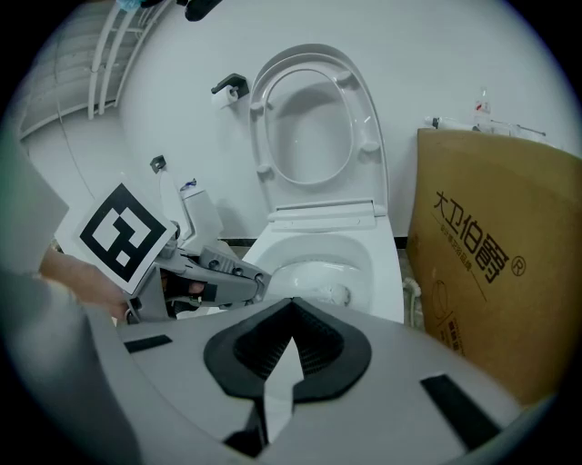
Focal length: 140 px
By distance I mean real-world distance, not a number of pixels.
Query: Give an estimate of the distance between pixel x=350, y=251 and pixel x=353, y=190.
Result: ~16.5 cm
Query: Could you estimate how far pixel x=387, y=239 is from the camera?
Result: ~27.3 cm
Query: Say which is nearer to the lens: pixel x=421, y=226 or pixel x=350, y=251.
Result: pixel x=350, y=251
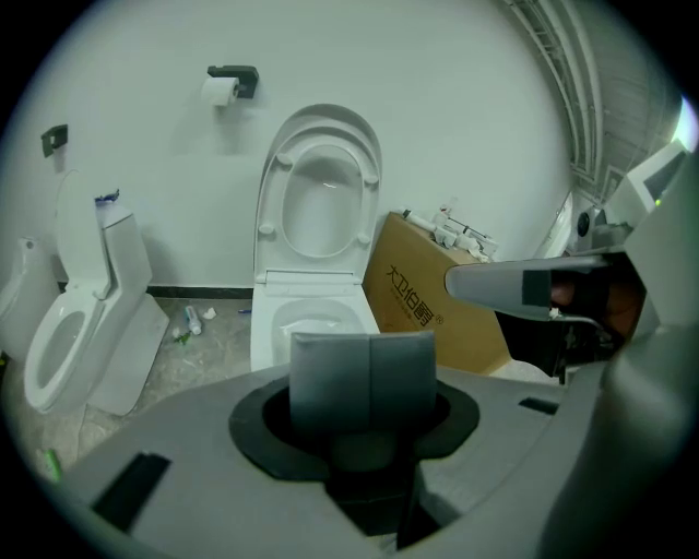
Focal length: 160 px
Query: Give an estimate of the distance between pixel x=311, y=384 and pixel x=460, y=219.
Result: ~125.0 cm
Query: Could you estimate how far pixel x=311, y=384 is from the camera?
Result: ~6.2 cm
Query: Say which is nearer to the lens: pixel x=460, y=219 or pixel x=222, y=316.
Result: pixel x=222, y=316
